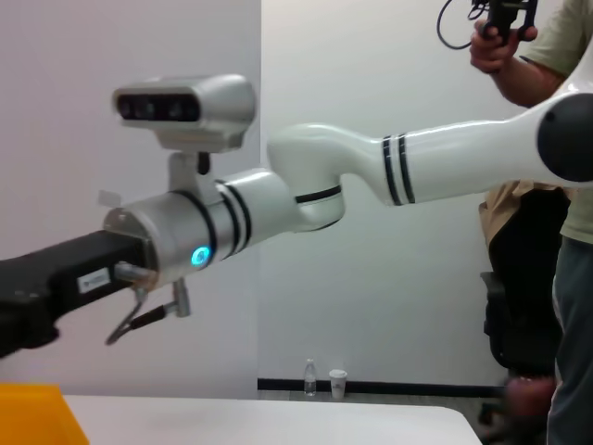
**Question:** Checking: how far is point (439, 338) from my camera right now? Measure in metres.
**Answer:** 2.724

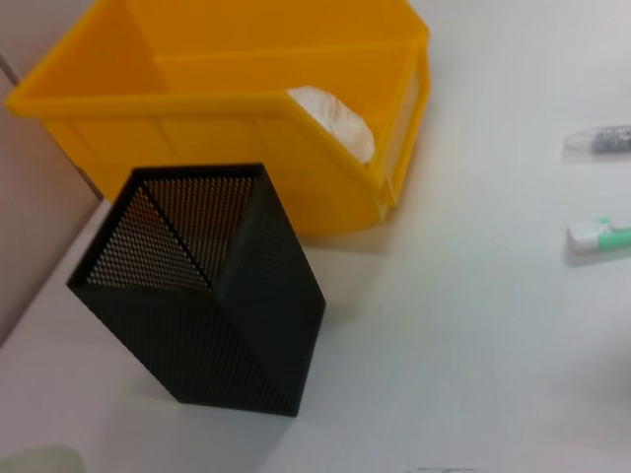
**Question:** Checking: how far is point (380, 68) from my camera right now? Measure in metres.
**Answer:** 0.403

